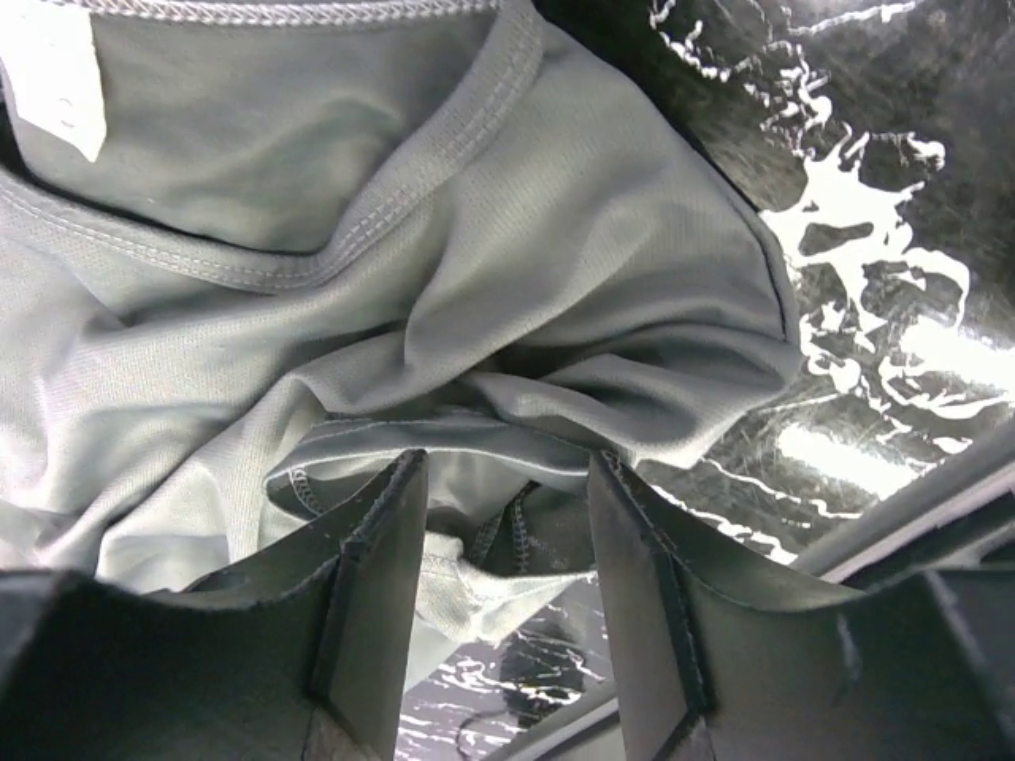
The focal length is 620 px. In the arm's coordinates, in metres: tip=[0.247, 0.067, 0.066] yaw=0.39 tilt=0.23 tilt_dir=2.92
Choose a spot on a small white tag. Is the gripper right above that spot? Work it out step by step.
Small white tag: at (48, 43)
Where the gripper would land: (530, 374)
Gap right in the picture ~ -0.110 m
Gap up in the picture ~ 0.080 m
Picture right, in the arm's axes = (cos(yaw), sin(yaw)) = (cos(0.39), sin(0.39)) = (0.925, 0.380)
Picture up, in the arm's axes = (-sin(yaw), cos(yaw)) = (-0.380, 0.925)
Move = gap right * picture right + gap up * picture up = -0.110 * (0.925, 0.380) + 0.080 * (-0.380, 0.925) = (-0.132, 0.032) m
Target = tip + move = (0.247, 0.067) + (-0.132, 0.032) = (0.115, 0.099) m
Distance to move = sqrt((-0.132)**2 + 0.032**2) = 0.136 m
Lined up (within 0.02 m)? 0.136 >= 0.02, so no
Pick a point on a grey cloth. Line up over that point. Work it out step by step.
Grey cloth: at (544, 268)
Where the gripper would land: (530, 374)
Gap right in the picture ~ 0.001 m
Gap up in the picture ~ 0.027 m
Picture right, in the arm's axes = (cos(yaw), sin(yaw)) = (cos(0.39), sin(0.39)) = (0.925, 0.380)
Picture up, in the arm's axes = (-sin(yaw), cos(yaw)) = (-0.380, 0.925)
Move = gap right * picture right + gap up * picture up = 0.001 * (0.925, 0.380) + 0.027 * (-0.380, 0.925) = (-0.009, 0.025) m
Target = tip + move = (0.247, 0.067) + (-0.009, 0.025) = (0.238, 0.092) m
Distance to move = sqrt((-0.009)**2 + 0.025**2) = 0.027 m
Lined up before moving (within 0.02 m)? 0.027 >= 0.02, so no
